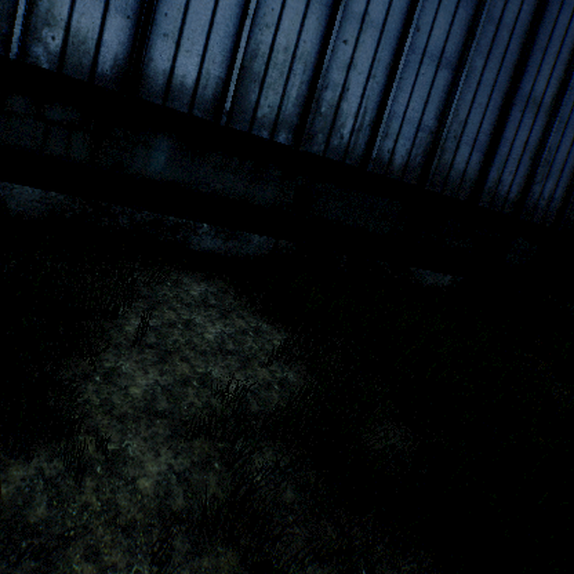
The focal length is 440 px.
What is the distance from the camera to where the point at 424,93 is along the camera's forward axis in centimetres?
807

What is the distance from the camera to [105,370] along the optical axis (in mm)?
4428

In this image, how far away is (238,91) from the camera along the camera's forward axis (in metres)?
6.57

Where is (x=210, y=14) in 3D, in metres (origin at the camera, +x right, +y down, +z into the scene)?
(-1.13, -4.00, 6.01)

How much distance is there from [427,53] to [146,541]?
8351 mm

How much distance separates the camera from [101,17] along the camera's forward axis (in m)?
5.43

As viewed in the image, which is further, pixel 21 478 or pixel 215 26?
pixel 215 26

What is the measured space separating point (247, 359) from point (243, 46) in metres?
4.55

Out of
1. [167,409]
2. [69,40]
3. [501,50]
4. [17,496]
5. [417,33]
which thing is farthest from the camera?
[501,50]

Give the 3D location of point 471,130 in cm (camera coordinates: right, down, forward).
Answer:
(365, -318, 885)

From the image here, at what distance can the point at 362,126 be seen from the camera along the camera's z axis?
305 inches

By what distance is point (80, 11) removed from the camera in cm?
530

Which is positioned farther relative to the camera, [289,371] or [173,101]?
[173,101]

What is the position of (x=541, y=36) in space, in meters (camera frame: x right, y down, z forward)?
(5.12, -5.10, 8.85)

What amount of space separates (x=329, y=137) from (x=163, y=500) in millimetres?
6058

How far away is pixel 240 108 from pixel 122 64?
73.1 inches

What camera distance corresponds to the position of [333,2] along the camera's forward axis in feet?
22.1

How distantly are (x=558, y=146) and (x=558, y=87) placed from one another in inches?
50.8

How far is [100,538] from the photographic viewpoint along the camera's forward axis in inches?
123

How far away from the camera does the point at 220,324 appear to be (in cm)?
594

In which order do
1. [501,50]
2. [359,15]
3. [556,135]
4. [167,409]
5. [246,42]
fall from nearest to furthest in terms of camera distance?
1. [167,409]
2. [246,42]
3. [359,15]
4. [501,50]
5. [556,135]

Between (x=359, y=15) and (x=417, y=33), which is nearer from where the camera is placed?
(x=359, y=15)

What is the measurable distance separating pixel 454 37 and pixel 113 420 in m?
8.42
